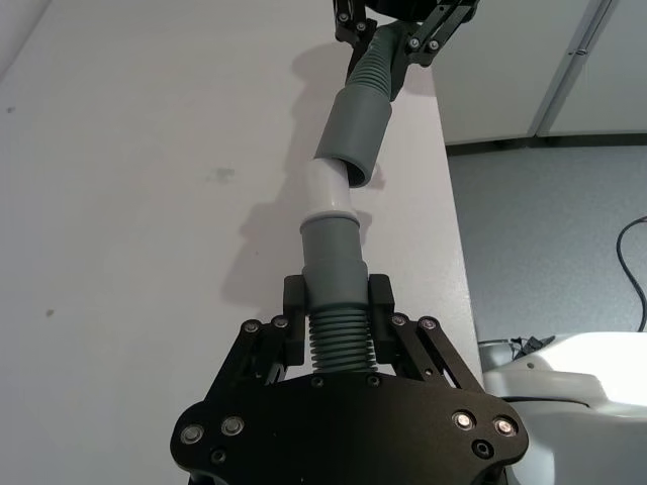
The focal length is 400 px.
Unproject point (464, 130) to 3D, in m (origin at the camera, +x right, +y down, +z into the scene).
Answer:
(0.410, -0.328, 1.144)

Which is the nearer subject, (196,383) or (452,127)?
(196,383)

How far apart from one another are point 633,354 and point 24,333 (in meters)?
0.722

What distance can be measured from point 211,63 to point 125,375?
38.4cm

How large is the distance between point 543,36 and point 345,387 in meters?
1.067

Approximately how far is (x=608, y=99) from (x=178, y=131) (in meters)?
1.145

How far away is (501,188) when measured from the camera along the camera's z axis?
3.812 ft

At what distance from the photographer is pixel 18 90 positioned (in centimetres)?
44.8

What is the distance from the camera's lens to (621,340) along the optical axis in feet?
1.897

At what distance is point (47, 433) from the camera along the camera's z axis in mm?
244

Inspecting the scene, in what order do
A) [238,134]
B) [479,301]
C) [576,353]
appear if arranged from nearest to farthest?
[238,134] < [576,353] < [479,301]

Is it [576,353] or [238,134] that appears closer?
[238,134]

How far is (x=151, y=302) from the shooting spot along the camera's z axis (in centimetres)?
30.0

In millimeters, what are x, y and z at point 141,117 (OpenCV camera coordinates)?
(-197, -137, 429)

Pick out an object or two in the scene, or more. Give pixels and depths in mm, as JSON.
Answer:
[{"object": "open grey cuff", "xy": [352, 136], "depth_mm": 204}]

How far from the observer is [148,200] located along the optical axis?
360 mm

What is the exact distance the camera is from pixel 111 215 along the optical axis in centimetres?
34.8

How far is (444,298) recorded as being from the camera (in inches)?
11.39
